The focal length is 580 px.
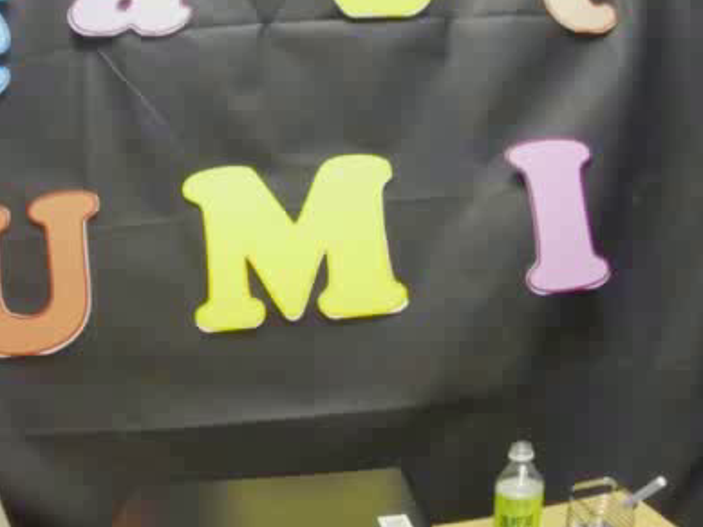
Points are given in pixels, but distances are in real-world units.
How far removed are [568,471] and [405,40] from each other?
3.099 ft

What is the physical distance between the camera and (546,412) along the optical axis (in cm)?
95.4

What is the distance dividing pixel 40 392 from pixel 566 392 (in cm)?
90.4

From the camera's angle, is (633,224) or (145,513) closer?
(145,513)

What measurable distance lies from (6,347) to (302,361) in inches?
19.76

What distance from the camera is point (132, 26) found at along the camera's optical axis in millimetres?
921

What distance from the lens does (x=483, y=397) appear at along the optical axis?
0.937m

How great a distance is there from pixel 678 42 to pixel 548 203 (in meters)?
0.532

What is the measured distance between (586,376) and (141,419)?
0.770m

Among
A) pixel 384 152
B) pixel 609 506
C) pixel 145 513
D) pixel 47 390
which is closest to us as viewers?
pixel 145 513

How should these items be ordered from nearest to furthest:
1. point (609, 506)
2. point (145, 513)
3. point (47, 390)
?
point (145, 513)
point (609, 506)
point (47, 390)

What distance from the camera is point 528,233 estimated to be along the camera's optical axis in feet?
3.175

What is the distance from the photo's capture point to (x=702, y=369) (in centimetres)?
95.8

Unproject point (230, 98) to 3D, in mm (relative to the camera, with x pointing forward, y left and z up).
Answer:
(945, 200, 329)

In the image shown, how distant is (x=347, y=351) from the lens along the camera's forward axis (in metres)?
0.923

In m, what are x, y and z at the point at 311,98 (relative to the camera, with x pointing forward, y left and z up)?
(0.966, 0.063, 0.329)

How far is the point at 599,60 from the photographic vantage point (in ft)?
3.253

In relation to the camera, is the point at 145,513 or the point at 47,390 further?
the point at 47,390

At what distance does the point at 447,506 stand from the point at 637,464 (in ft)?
1.287

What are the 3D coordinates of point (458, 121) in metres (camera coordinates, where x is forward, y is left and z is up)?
(0.988, -0.190, 0.289)

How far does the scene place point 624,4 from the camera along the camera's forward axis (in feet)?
3.209

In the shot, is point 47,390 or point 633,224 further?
point 633,224

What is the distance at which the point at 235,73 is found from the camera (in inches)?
37.32
